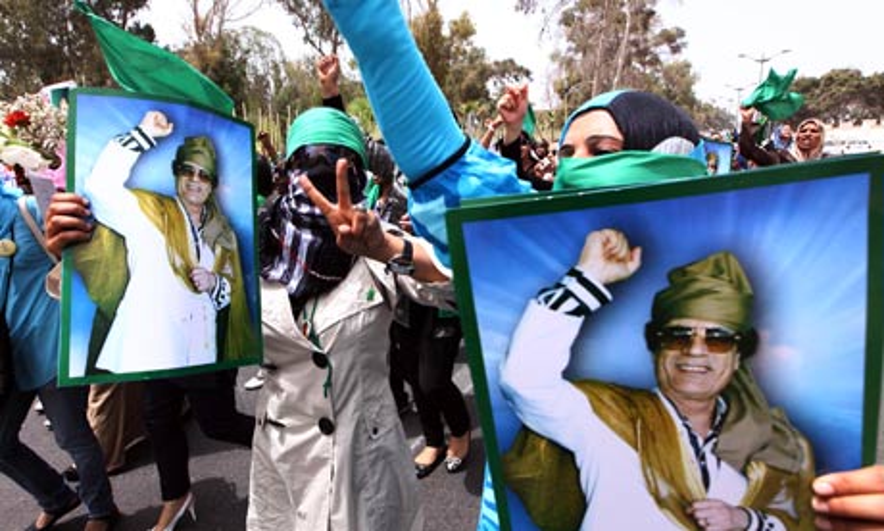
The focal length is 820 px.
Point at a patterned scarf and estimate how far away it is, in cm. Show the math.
Location: (308, 239)
Edge pixels: (294, 312), (319, 168)
Span in the image = sqrt((319 - 294)^2 + (312 - 168)^2) = 146 px
Physical span: about 40.4 cm
Distance = focal length * physical span / span in the image = 820 * 40.4 / 146 = 226.9 cm
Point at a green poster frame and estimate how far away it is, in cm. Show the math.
Location: (158, 177)
Edge pixels: (143, 378), (170, 101)
Span in the image = sqrt((170 - 143)^2 + (378 - 101)^2) = 278 px
Physical span: about 63.1 cm
Distance = focal length * physical span / span in the image = 820 * 63.1 / 278 = 186.1 cm
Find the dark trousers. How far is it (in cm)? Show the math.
Location: (431, 370)
Edge pixels: (417, 304), (444, 443)
Span in the image = sqrt((444 - 417)^2 + (443 - 304)^2) = 142 px
Physical span: about 65.2 cm
Distance = focal length * physical span / span in the image = 820 * 65.2 / 142 = 376.5 cm
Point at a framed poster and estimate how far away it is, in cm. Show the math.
Location: (160, 239)
Edge pixels: (160, 101), (160, 374)
Span in the image = 374 - 101 = 273 px
Physical span: about 62.7 cm
Distance = focal length * physical span / span in the image = 820 * 62.7 / 273 = 188.3 cm
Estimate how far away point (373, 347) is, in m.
2.286
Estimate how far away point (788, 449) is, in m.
1.205
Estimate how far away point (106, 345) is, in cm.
183.9
